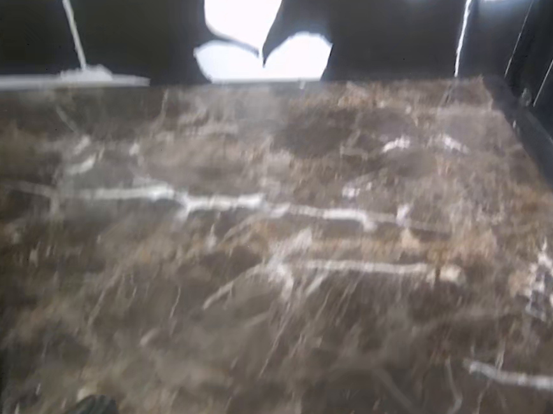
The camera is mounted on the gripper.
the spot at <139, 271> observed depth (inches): 11.4
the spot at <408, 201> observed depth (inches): 12.5
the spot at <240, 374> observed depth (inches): 9.6
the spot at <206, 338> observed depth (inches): 10.2
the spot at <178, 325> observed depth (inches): 10.4
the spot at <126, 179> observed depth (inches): 13.6
